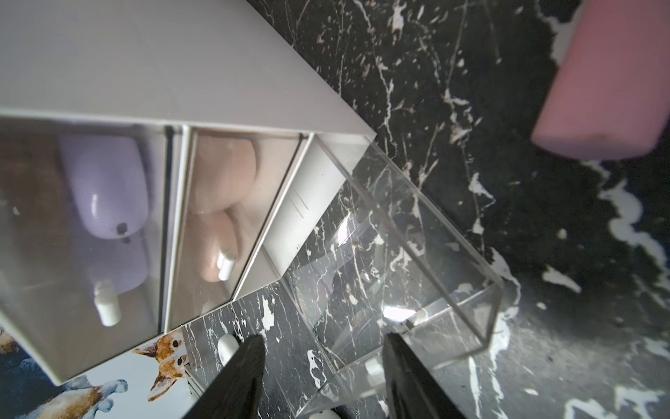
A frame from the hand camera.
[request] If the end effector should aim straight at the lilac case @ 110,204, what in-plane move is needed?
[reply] You'd go 72 mm left and 55 mm up.
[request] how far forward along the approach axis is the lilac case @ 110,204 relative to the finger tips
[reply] About 8 mm along the axis.
